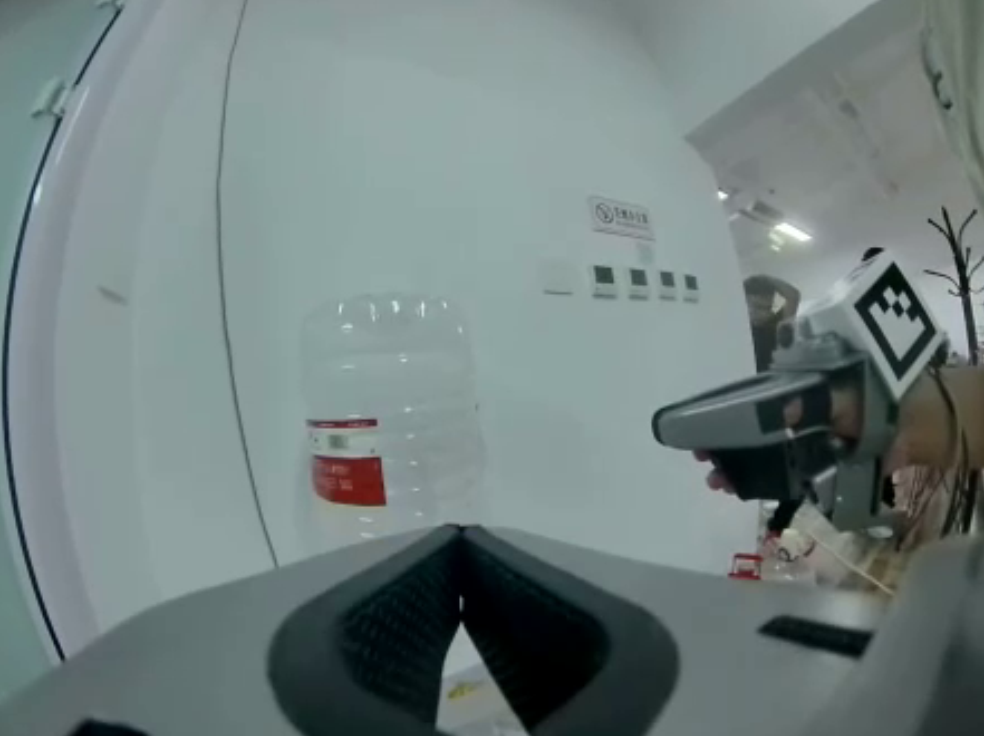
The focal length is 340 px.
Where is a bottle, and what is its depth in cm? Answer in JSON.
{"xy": [396, 444], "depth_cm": 36.7}
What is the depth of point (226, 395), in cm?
59.9
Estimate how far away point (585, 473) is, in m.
0.805
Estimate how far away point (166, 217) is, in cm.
58.5
